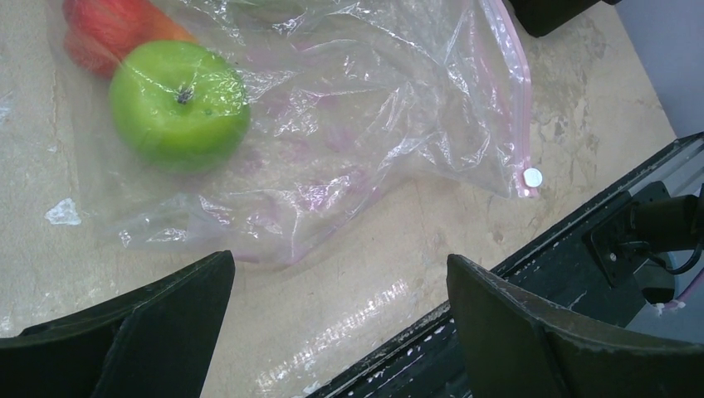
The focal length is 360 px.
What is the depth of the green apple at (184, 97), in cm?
20.9
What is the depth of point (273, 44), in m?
0.302
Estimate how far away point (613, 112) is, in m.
0.507
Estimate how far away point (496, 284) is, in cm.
10.5
